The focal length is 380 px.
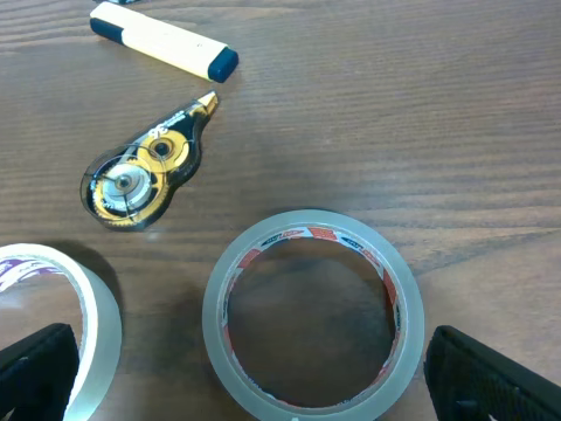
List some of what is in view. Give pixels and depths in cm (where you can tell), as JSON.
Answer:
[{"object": "clear roll", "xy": [310, 226]}, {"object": "white roll", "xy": [25, 260], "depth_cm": 17.1}, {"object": "dispenser", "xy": [143, 176], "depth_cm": 19.9}, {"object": "marker", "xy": [165, 39], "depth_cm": 24.5}]

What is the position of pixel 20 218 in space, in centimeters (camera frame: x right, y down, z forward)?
(-14.8, 0.4, 20.3)

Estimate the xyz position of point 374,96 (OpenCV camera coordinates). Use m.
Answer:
(0.055, -0.067, 0.229)

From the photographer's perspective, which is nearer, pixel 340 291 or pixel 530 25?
pixel 340 291

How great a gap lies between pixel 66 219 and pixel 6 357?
151 millimetres

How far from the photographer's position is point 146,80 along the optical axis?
246 millimetres

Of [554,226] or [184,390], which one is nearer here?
[184,390]

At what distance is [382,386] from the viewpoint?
150mm

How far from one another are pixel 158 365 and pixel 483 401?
13.4 centimetres

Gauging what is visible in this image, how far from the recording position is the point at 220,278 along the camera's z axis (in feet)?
0.567

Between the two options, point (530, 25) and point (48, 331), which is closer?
point (48, 331)

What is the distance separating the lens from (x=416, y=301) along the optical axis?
0.164 meters

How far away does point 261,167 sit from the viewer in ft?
0.692

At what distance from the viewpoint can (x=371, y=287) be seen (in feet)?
0.588

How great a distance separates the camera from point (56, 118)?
23.5cm

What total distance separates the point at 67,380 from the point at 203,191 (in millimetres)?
129

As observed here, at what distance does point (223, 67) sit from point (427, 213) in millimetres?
147

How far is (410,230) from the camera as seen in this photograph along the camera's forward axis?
0.191 meters
